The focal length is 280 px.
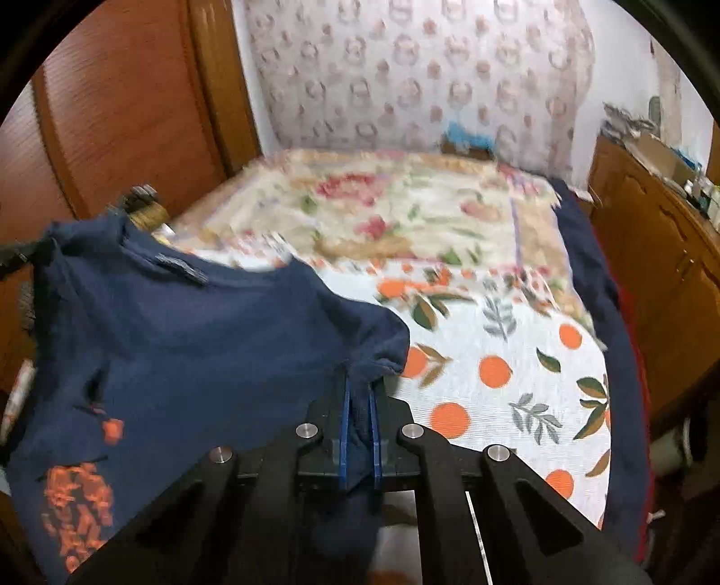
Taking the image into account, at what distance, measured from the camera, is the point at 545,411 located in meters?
0.100

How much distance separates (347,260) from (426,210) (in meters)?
0.298

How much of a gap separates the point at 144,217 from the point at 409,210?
64.6cm

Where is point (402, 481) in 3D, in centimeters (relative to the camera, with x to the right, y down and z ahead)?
(1.1, 4.6, 6.2)

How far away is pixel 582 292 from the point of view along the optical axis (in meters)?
0.474

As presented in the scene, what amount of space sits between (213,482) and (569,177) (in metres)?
1.975

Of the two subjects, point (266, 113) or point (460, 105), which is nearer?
point (460, 105)

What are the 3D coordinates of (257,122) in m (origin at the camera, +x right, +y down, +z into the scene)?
(-0.750, -1.343, 1.631)

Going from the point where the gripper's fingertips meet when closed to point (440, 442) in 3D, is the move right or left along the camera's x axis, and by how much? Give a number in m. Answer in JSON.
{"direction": "right", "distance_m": 0.022}

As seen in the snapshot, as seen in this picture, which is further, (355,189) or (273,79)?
(273,79)

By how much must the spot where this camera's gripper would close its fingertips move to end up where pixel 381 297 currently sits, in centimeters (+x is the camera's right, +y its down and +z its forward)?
(1.2, -4.1, 4.1)

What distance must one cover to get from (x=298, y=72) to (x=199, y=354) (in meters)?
1.942

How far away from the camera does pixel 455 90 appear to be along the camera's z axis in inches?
46.44

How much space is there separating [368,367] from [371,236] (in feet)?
1.898

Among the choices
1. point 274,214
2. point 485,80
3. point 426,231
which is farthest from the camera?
point 485,80

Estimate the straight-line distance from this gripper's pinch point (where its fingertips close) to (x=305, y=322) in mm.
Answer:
39

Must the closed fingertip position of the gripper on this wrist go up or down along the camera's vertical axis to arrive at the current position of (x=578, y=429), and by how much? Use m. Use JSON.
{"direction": "down", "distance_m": 0.020}

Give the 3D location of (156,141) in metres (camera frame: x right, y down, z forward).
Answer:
(-0.730, -0.591, 0.668)

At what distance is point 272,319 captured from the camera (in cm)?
14.2

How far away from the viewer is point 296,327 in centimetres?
13.4

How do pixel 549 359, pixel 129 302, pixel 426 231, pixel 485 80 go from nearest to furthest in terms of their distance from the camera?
pixel 549 359
pixel 129 302
pixel 426 231
pixel 485 80

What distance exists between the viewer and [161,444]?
3.80 inches

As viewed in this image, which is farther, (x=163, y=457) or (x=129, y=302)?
(x=129, y=302)

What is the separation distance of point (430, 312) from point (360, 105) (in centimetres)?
176.9

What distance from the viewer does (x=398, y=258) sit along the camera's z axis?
23.06 inches

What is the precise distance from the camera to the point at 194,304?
160 millimetres

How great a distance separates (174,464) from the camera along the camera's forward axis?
9.1cm
